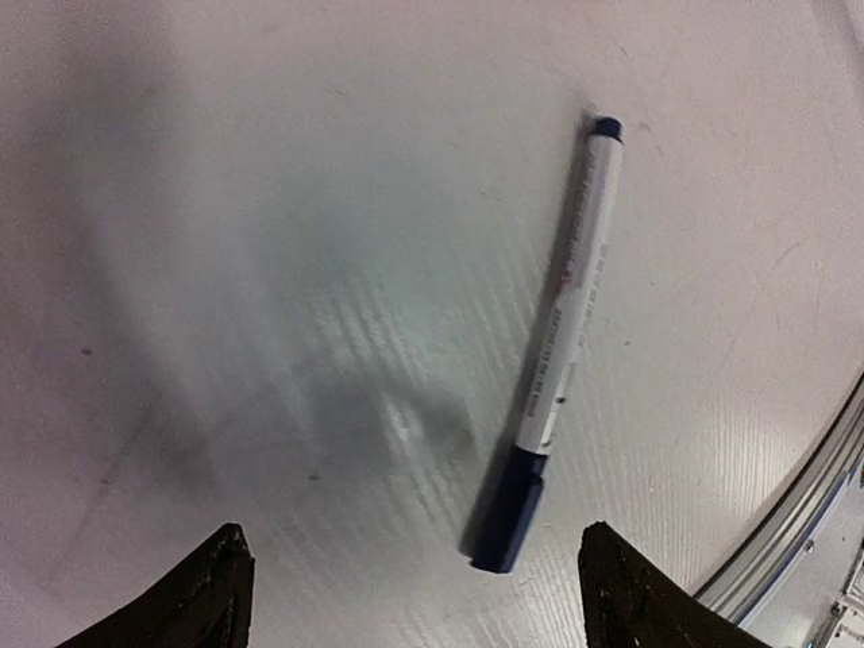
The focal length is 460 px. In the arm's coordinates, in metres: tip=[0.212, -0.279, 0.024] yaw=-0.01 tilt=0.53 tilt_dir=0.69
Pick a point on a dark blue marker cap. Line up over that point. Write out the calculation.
Dark blue marker cap: pixel (517, 496)
Where the gripper would land: (383, 498)
Offset right in the picture ≈ 0.039 m
Offset up in the picture ≈ -0.005 m
Picture right, in the arm's axes = (cos(yaw), sin(yaw)) = (cos(-0.01), sin(-0.01)) = (1.000, -0.010)
Picture up, in the arm's axes = (-sin(yaw), cos(yaw)) = (0.010, 1.000)
Move = offset right · picture right + offset up · picture up = 0.039 · (1.000, -0.010) + (-0.005) · (0.010, 1.000) = (0.039, -0.005) m
Target = tip + move = (0.212, -0.279) + (0.039, -0.005) = (0.251, -0.284) m
Distance to move = √(0.039² + (-0.005)²) = 0.039 m
Lined up already (within 0.02 m)? 0.039 ≥ 0.02, so no
